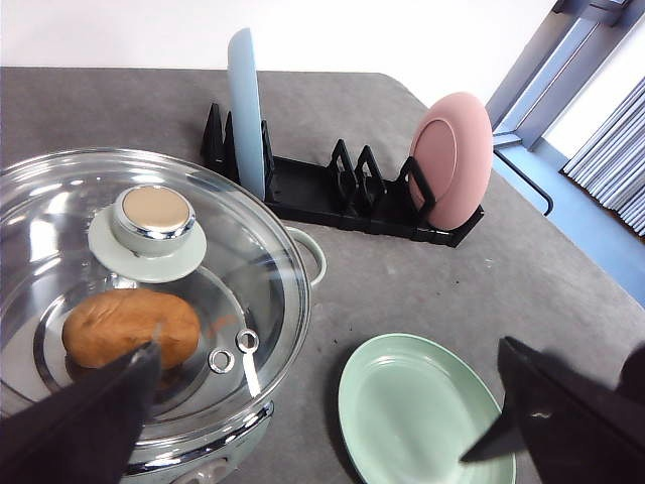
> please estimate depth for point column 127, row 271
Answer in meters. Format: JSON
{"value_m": 0.279}
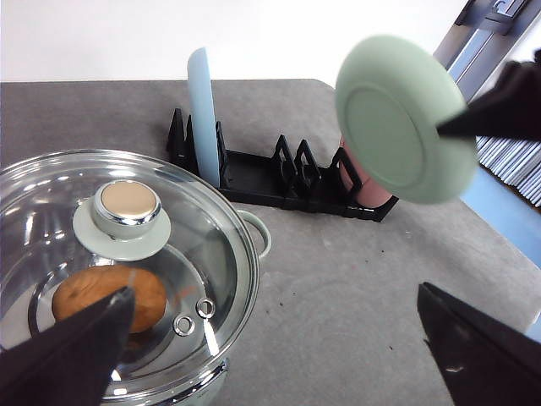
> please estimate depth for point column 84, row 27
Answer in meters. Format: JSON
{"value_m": 0.642}
